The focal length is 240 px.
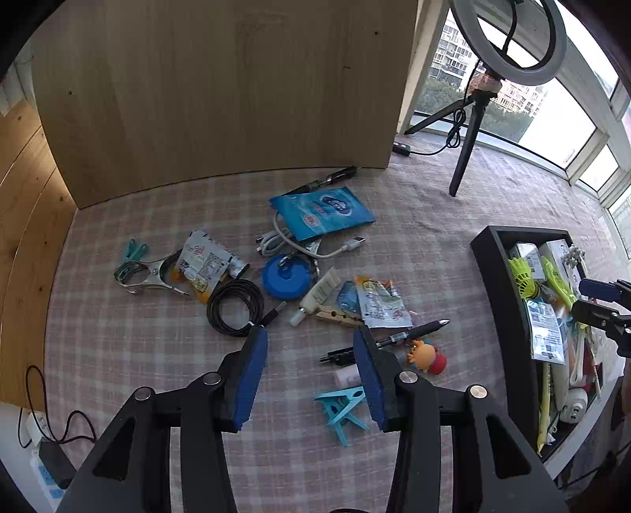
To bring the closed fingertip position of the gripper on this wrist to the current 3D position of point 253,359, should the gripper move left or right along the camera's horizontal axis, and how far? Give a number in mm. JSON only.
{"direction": "left", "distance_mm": 23}

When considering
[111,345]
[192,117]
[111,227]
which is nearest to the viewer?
[111,345]

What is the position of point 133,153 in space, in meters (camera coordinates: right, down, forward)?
(-0.249, -0.160, 0.242)

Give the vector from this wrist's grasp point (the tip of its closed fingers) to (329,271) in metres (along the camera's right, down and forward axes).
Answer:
(0.017, -0.031, 0.108)

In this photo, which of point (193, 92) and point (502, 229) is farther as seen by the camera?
point (502, 229)

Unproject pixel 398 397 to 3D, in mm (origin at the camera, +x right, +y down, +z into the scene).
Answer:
(28, 43, 67)

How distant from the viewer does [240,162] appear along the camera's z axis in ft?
0.987

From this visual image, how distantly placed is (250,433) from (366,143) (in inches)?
14.73

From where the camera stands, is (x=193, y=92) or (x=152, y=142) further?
(x=152, y=142)

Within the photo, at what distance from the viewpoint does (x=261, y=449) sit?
0.580 ft

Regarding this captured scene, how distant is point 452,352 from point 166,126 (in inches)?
17.35

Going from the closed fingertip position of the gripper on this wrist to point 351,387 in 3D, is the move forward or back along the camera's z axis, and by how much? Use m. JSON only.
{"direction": "forward", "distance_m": 0.065}

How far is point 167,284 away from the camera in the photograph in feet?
0.771

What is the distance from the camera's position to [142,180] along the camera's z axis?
0.922ft

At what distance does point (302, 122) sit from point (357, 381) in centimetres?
29.8

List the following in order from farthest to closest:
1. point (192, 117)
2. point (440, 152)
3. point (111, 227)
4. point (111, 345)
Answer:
1. point (440, 152)
2. point (111, 227)
3. point (192, 117)
4. point (111, 345)

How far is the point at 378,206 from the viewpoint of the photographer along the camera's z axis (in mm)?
305

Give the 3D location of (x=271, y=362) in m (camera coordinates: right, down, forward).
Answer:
(-0.038, 0.089, 0.215)

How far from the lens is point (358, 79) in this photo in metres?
0.224

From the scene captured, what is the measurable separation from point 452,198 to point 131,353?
1.597ft

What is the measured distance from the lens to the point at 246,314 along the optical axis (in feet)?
0.762

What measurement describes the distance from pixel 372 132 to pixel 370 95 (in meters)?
0.056

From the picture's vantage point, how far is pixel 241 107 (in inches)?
9.33

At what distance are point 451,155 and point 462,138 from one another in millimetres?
104

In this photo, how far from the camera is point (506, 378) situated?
0.209 meters

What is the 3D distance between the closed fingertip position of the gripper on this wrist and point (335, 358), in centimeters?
9.8

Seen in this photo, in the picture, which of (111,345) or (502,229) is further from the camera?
(502,229)
